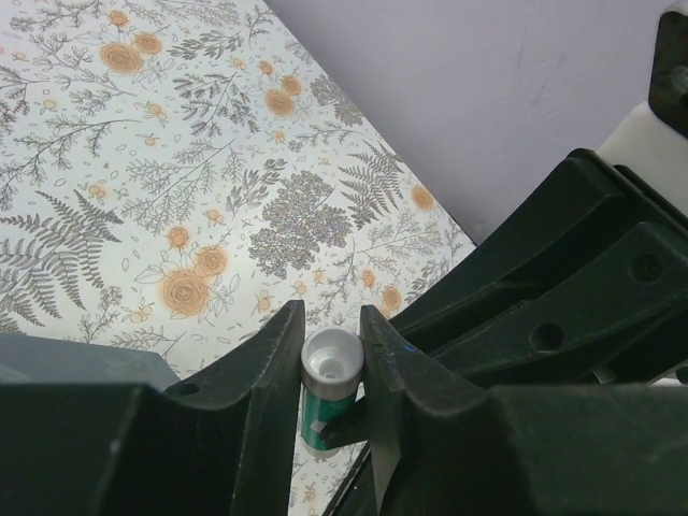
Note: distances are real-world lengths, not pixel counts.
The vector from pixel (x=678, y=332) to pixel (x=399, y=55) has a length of 530mm.
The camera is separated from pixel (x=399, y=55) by 566mm.
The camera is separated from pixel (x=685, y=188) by 127mm.
